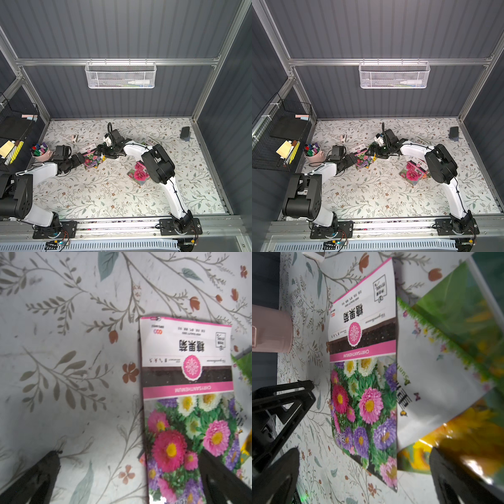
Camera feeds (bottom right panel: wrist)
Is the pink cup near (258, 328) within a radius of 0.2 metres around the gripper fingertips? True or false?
False
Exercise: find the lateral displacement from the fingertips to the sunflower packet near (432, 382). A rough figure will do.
5 centimetres to the right
